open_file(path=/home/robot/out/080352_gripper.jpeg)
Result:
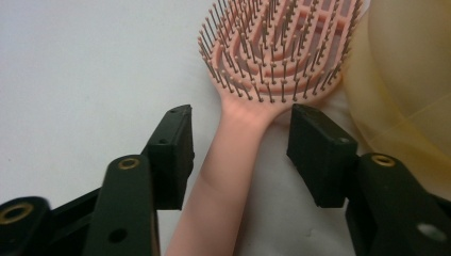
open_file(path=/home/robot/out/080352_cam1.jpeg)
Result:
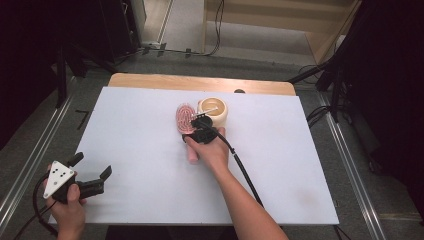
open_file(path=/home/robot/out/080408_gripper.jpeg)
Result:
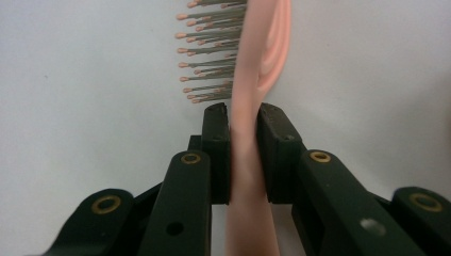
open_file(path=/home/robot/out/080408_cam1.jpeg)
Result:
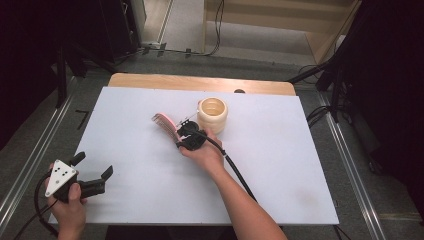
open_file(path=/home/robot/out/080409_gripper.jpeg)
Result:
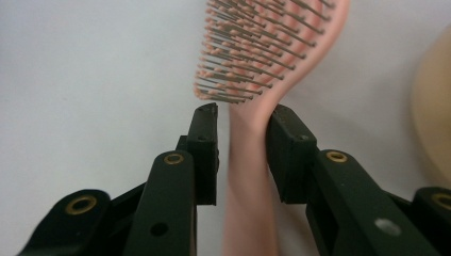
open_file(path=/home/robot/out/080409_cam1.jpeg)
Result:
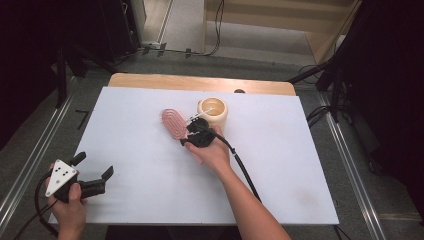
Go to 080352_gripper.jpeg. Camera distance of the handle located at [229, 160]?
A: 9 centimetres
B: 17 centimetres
A: 9 centimetres
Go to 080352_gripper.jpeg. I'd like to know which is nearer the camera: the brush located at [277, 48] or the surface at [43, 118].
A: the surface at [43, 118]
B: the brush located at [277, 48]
B: the brush located at [277, 48]
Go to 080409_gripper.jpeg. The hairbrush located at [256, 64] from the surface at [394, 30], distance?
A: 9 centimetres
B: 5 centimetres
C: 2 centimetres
A: 9 centimetres
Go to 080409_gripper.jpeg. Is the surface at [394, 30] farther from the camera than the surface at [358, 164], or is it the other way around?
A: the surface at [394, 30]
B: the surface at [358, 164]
A: the surface at [394, 30]
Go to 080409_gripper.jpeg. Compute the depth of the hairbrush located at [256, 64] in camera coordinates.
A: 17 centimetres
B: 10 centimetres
B: 10 centimetres
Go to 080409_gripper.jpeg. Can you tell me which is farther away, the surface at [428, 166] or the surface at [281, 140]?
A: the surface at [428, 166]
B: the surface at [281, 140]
A: the surface at [428, 166]
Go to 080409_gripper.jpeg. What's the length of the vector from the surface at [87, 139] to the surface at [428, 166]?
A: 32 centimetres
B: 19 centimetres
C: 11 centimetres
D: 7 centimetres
B: 19 centimetres
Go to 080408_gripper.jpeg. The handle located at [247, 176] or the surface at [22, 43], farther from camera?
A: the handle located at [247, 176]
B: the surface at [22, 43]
B: the surface at [22, 43]
